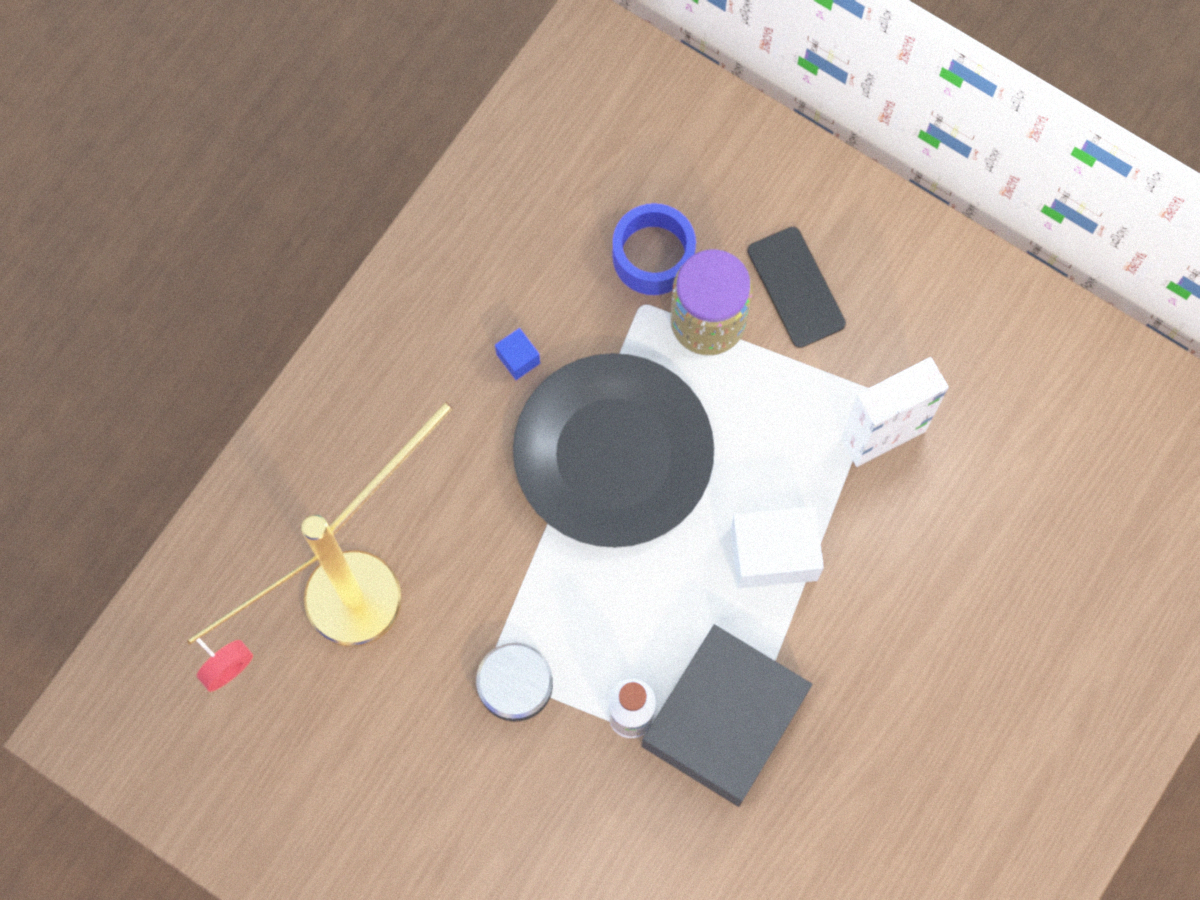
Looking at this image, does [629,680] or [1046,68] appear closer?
[629,680]

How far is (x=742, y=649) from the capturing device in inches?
95.12

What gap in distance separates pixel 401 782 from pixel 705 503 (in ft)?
1.537

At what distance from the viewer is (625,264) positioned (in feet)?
8.379

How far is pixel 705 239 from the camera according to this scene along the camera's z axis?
2613 millimetres

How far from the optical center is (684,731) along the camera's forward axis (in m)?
2.392

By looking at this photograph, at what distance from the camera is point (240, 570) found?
8.224 ft

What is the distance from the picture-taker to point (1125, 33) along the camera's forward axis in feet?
11.119

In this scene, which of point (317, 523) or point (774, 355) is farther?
point (774, 355)

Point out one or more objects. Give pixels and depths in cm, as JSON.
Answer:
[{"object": "block", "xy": [517, 354], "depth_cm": 253.6}]

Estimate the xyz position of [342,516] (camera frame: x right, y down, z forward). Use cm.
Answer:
(-25.8, 6.7, 219.9)

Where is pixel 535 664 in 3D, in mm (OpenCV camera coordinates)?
(-72, 239, 2441)

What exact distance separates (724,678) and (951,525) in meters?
0.333

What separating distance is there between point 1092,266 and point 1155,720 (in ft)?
1.778

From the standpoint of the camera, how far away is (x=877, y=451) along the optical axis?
2514 millimetres

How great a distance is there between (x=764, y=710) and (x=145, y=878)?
108.5 centimetres

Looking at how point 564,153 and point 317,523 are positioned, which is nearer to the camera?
point 317,523

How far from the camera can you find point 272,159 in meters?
3.334
